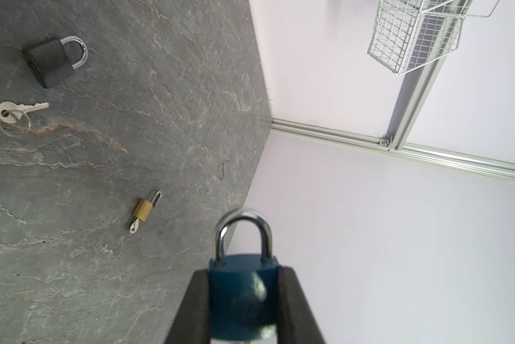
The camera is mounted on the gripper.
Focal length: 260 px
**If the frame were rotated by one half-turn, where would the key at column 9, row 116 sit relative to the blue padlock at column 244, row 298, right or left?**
Right.

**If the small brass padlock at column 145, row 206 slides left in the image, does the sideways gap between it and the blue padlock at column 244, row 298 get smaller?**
No.

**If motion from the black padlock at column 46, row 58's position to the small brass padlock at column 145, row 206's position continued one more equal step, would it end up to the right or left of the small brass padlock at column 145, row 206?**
Right.

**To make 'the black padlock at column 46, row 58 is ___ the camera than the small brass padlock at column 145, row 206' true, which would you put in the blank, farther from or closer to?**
Closer to.

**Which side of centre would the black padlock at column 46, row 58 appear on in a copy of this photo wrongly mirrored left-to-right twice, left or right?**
Left.

